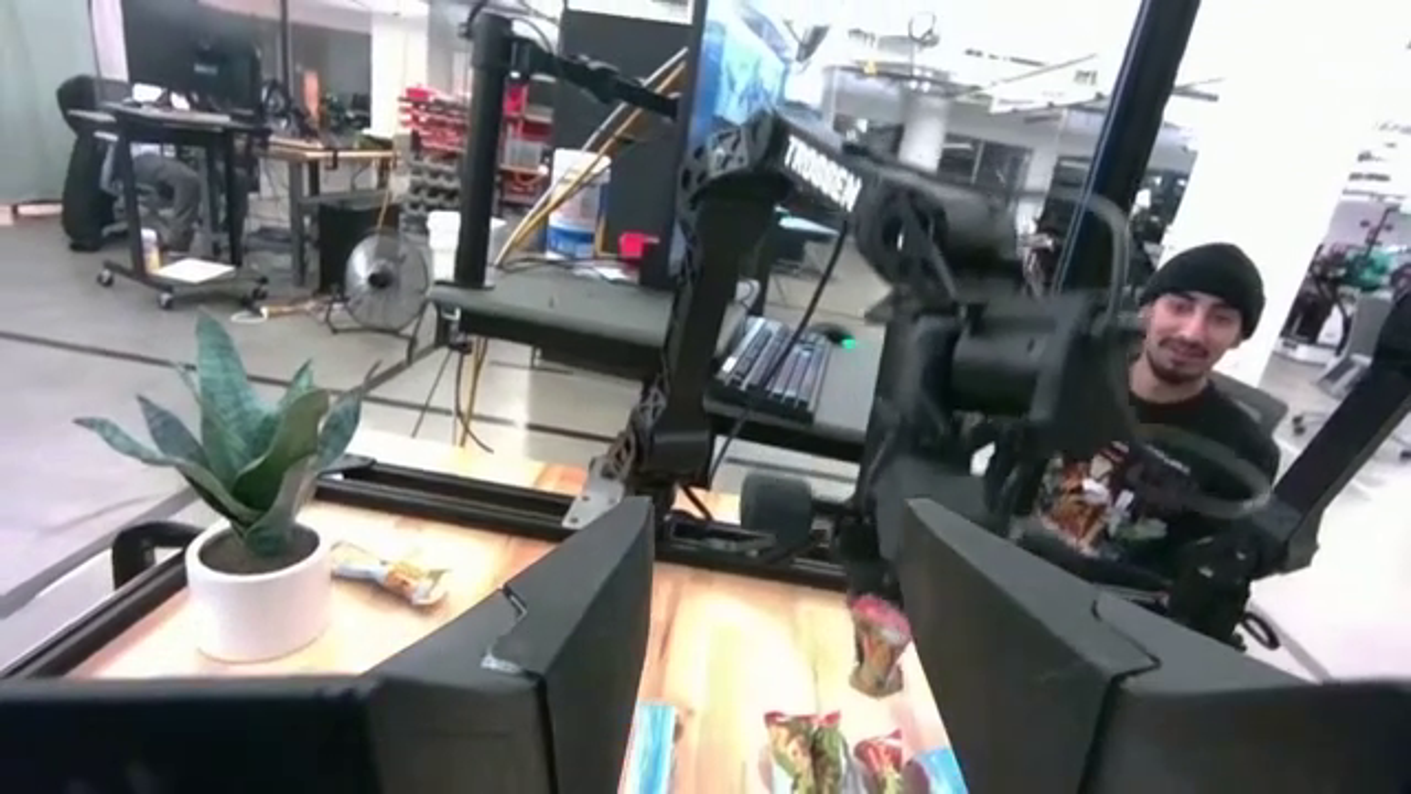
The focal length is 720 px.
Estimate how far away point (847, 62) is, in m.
4.642
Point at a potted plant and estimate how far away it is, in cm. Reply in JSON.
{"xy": [267, 444], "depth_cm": 50.8}
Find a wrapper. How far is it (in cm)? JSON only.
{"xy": [413, 583], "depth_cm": 62.6}
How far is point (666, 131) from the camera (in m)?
1.274
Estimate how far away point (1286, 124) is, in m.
3.109
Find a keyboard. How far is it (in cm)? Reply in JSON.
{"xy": [781, 398], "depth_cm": 104.6}
